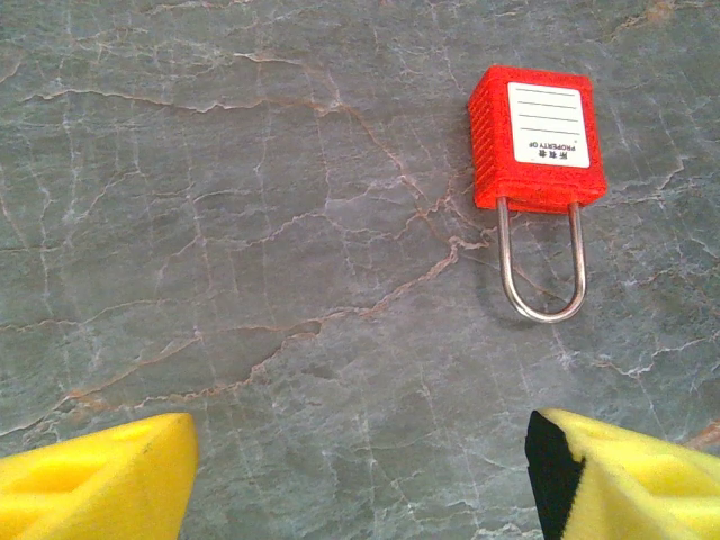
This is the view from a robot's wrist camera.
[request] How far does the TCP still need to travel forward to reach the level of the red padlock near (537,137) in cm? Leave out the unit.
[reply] 8.1
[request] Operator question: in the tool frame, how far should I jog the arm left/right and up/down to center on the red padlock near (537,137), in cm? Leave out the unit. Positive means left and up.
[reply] (-5.8, 4.8)
